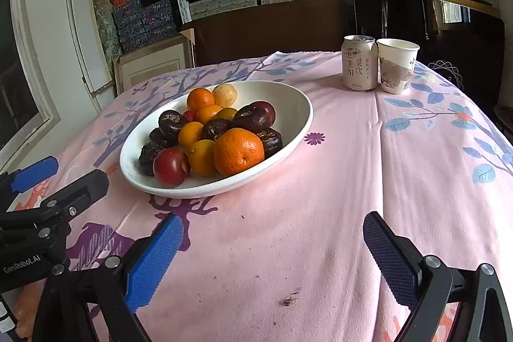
Is the sign of range_to(the paper cup) minus range_to(the orange seen at column 238, row 150) negative or positive?
a) positive
b) negative
a
Starting at the camera, which would the arm touch after the longer straight move, the orange seen at column 238, row 150 or the paper cup?
a) the paper cup
b) the orange
a
To widen the gap between the paper cup and the orange seen at column 238, row 150 by nudging only the orange seen at column 238, row 150, which side of the orange seen at column 238, row 150 do you touch, right or left, in the camera's view?
a) left
b) right
b
Before grasping, the arm should get the paper cup into the image centre. Should the camera yaw right or left?
a) right
b) left
a
